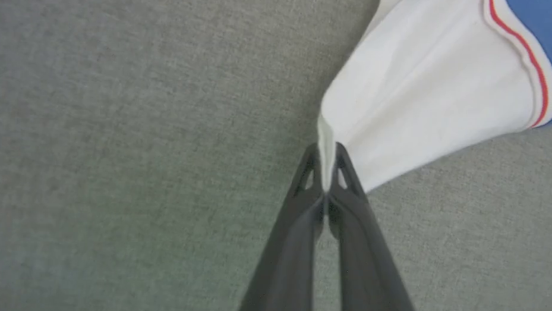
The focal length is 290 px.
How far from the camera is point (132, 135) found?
0.11m

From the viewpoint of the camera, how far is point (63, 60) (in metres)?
0.10

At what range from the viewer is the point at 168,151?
11.0 cm

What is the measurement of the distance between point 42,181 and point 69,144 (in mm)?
14

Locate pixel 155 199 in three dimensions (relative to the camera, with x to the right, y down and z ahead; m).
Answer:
(-0.042, 0.015, 0.111)

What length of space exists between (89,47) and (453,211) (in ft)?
0.56

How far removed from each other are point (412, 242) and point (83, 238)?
0.443 feet

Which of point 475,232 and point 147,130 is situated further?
point 475,232

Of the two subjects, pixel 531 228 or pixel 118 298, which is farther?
pixel 531 228

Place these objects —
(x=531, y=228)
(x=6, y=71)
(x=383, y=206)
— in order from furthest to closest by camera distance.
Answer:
(x=531, y=228), (x=383, y=206), (x=6, y=71)

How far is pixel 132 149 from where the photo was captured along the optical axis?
10.8cm

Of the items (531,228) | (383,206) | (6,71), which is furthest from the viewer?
(531,228)

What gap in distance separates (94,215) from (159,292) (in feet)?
0.12

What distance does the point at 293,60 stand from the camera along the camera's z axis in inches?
4.68

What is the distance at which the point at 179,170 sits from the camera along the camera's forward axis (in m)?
0.11

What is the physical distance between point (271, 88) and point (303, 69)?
0.02 meters

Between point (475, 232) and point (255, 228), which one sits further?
point (475, 232)

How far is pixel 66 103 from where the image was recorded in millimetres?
103

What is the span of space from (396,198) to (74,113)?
0.432 feet

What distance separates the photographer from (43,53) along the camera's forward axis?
99mm

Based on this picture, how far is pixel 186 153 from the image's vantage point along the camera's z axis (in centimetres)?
11.1

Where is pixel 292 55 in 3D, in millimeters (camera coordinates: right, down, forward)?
(6, -42, 119)

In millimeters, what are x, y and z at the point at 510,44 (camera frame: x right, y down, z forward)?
(121, -57, 133)
